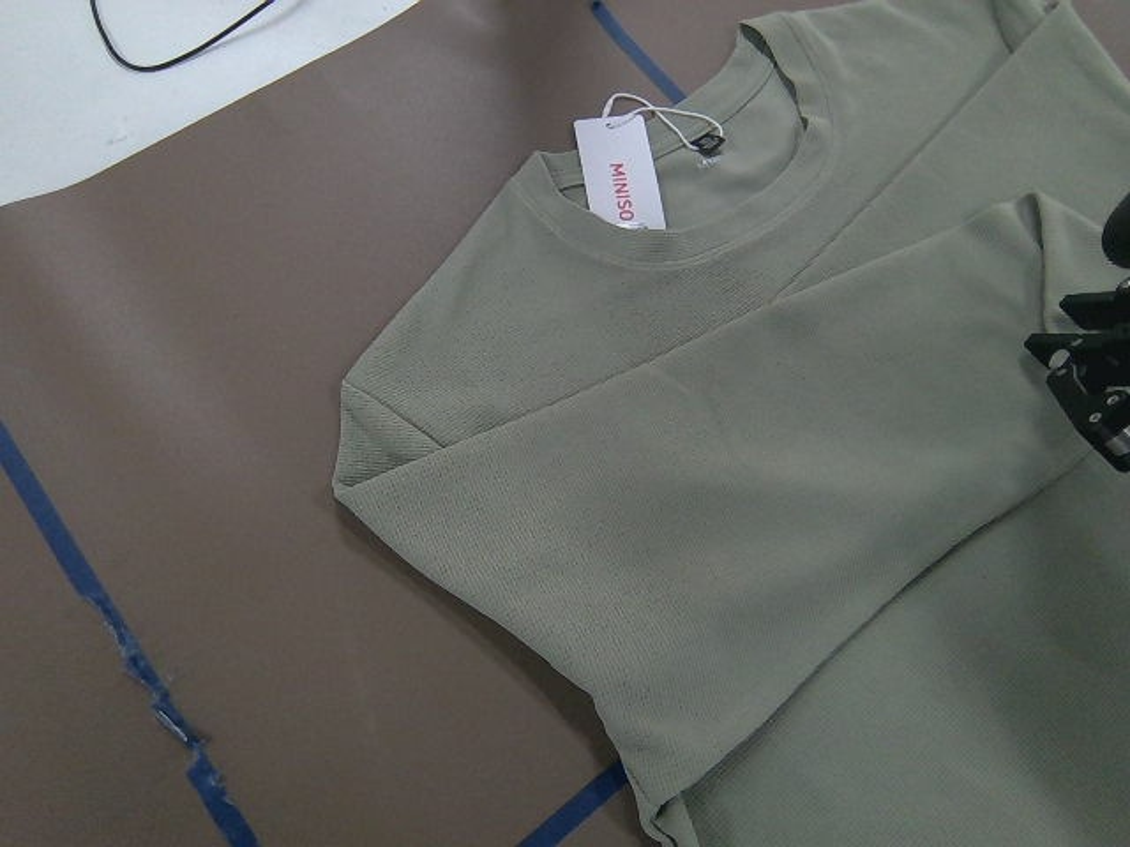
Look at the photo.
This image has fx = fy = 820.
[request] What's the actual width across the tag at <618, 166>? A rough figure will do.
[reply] Around 4 cm, I'd say.
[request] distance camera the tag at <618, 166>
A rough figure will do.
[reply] It's 46 cm away.
